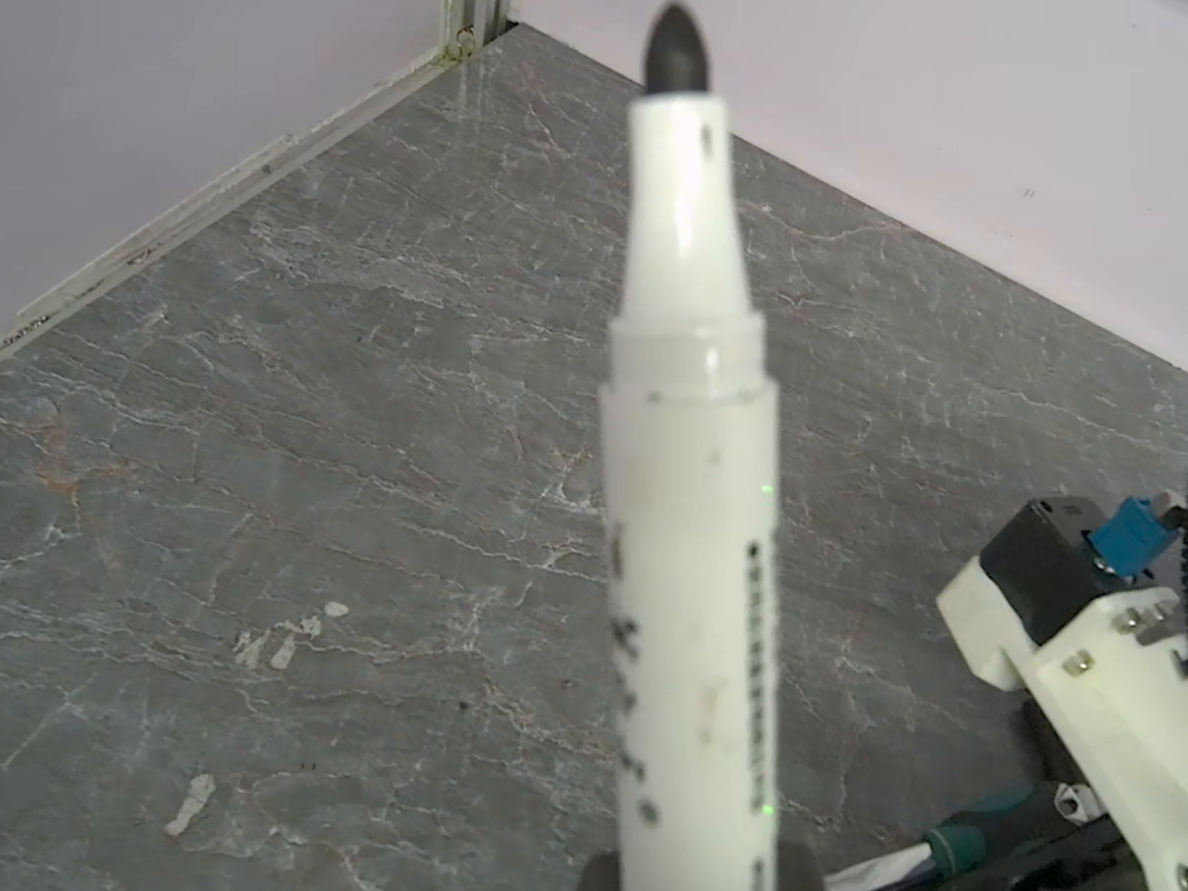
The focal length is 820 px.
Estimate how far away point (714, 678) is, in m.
0.063
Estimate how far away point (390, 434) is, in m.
0.342
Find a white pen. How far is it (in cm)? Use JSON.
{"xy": [692, 392], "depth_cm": 5.8}
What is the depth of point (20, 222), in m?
0.330
